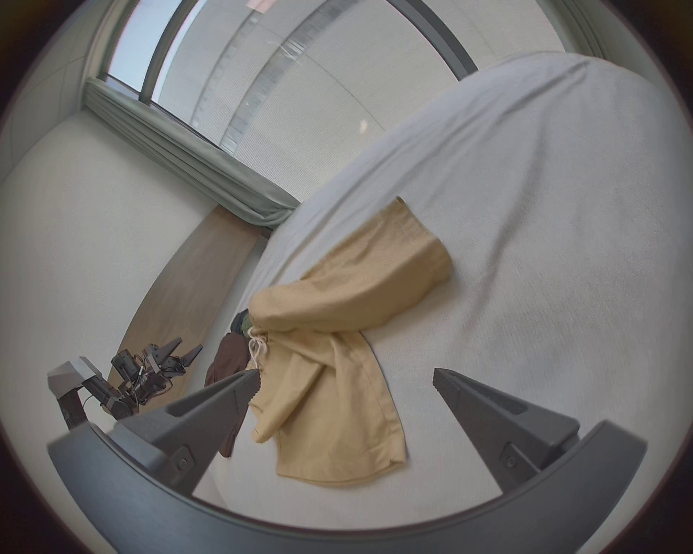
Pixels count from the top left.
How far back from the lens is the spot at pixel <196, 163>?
roughly 35.4 inches
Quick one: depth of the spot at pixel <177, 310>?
roughly 29.8 inches
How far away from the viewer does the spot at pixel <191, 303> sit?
roughly 32.5 inches
